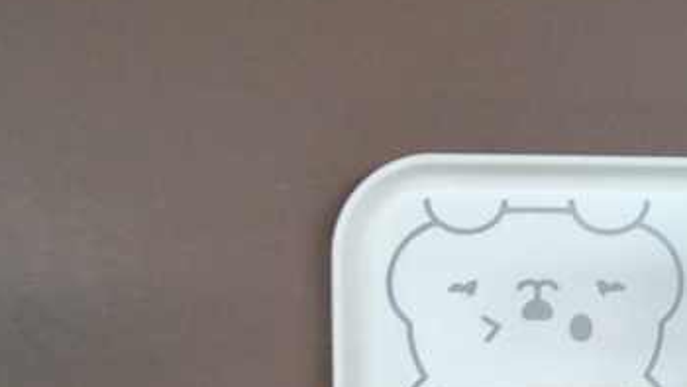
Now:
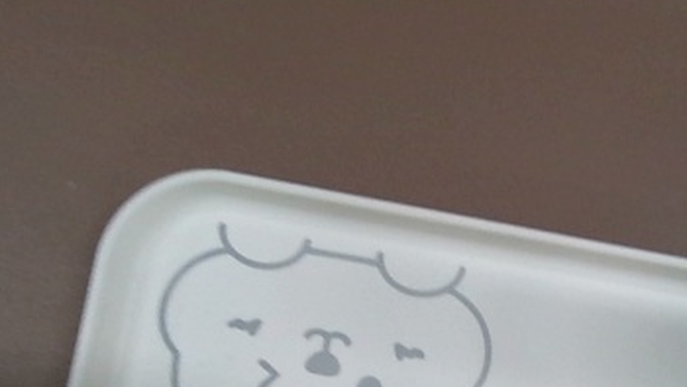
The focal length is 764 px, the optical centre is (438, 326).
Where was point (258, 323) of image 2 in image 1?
[474, 283]
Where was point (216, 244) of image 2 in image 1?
[425, 219]
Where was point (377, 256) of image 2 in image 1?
[569, 204]
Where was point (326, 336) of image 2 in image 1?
[536, 285]
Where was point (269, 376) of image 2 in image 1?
[492, 328]
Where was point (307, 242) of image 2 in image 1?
[504, 203]
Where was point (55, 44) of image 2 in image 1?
[242, 57]
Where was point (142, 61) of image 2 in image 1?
[322, 59]
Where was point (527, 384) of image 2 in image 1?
out of view
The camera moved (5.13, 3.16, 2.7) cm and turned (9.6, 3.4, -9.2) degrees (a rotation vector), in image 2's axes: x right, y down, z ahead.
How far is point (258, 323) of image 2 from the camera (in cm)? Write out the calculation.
Match in image 1: (474, 283)
Lens distortion: small
With the camera's turn undone = (474, 283) rotated by (-9.6, -3.4, 9.2) degrees = (425, 414)
Shift in x = 425 - 258 = 167 px
Pixels from centre = 425 - 438 = -13 px
Depth = (focal length × move right - pixels from centre × move ahead) / shift = (764 × 5.13 - (-13) × 2.7) / 167 = (3919.32 - (-35.1)) / 167 = 3954.42 / 167 = 23.7 cm
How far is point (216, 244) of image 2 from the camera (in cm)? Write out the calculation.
Match in image 1: (425, 219)
Lens distortion: small
With the camera's turn undone = (425, 219) rotated by (-9.6, -3.4, 9.2) degrees = (387, 343)
Shift in x = 387 - 216 = 171 px
Pixels from centre = 387 - 438 = -51 px
Depth = (focal length × move right - pixels from centre × move ahead) / shift = (764 × 5.13 - (-51) × 2.7) / 171 = (3919.32 - (-137.7)) / 171 = 4057.02 / 171 = 23.7 cm
